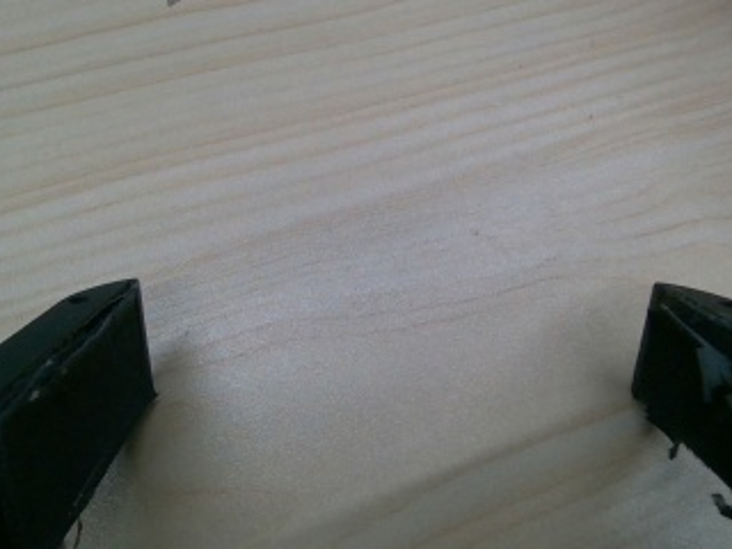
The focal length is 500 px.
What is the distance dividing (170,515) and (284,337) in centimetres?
3.8

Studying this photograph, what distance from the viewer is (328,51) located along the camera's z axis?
0.443 feet

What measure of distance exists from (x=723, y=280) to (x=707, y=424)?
0.049m

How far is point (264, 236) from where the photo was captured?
0.360ft

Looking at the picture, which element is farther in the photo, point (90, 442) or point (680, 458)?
point (680, 458)

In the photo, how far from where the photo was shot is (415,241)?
0.110 meters

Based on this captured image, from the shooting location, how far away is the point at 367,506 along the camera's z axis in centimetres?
8.7

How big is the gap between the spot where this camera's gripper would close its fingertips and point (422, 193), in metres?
0.027

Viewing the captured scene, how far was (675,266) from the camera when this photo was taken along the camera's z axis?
0.109 m

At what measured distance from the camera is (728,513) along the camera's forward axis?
8.7cm

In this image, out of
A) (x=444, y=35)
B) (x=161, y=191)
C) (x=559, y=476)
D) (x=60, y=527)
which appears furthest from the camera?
(x=444, y=35)

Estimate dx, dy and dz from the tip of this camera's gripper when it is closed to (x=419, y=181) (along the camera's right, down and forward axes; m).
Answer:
(0.007, -0.029, 0.003)

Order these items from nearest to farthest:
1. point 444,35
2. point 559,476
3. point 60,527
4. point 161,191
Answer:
point 60,527
point 559,476
point 161,191
point 444,35

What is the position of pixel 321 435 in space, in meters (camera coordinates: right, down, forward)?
(-0.008, 0.030, 0.092)

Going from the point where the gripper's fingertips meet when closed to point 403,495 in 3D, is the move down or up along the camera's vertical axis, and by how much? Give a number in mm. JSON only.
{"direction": "down", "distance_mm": 32}

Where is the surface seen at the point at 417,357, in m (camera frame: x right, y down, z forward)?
(0.010, 0.017, 0.099)

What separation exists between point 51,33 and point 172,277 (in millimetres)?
89

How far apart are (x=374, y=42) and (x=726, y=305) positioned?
106mm

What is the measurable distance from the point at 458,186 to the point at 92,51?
106mm

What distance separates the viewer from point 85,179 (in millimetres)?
115

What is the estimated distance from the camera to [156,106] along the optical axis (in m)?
0.125

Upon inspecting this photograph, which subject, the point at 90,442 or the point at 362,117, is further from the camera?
the point at 362,117

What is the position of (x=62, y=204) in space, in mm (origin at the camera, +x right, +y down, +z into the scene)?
(-70, -16, 112)

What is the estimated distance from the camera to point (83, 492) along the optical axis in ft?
0.221

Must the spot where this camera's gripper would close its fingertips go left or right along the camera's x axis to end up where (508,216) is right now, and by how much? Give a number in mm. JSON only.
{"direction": "right", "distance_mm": 27}

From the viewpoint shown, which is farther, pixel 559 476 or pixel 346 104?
pixel 346 104
